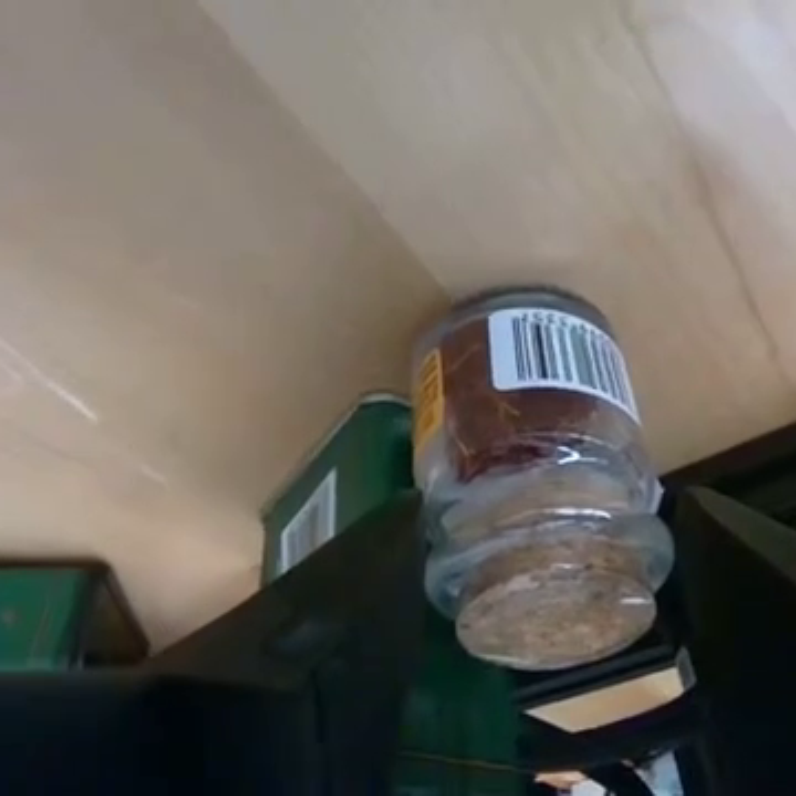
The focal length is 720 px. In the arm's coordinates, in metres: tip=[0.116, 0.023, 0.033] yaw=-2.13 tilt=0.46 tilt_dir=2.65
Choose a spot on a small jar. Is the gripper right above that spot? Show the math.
Small jar: at (538, 478)
Going straight down, the gripper lands at: (552, 520)
Gap right in the picture ~ -0.002 m
Gap up in the picture ~ 0.009 m
Picture right, in the arm's axes = (cos(yaw), sin(yaw)) = (cos(-2.13), sin(-2.13)) = (-0.531, -0.848)
Picture up, in the arm's axes = (-sin(yaw), cos(yaw)) = (0.848, -0.531)
Move = gap right * picture right + gap up * picture up = -0.002 * (-0.531, -0.848) + 0.009 * (0.848, -0.531) = (0.009, -0.003) m
Goal = tip + move = (0.116, 0.023) + (0.009, -0.003) = (0.125, 0.020) m
Length of the move = sqrt(0.009**2 + (-0.003)**2) = 0.009 m
Lined up (within 0.02 m)? 0.009 < 0.02, so yes
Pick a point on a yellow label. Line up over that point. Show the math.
Yellow label: at (430, 374)
Going straight down, the gripper lands at: (552, 520)
Gap right in the picture ~ -0.018 m
Gap up in the picture ~ 0.005 m
Picture right, in the arm's axes = (cos(yaw), sin(yaw)) = (cos(-2.13), sin(-2.13)) = (-0.531, -0.848)
Picture up, in the arm's axes = (-sin(yaw), cos(yaw)) = (0.848, -0.531)
Move = gap right * picture right + gap up * picture up = -0.018 * (-0.531, -0.848) + 0.005 * (0.848, -0.531) = (0.014, 0.013) m
Goal = tip + move = (0.116, 0.023) + (0.014, 0.013) = (0.130, 0.036) m
Length of the move = sqrt(0.014**2 + 0.013**2) = 0.019 m
Already lined up (within 0.02 m)? 0.019 < 0.02, so yes
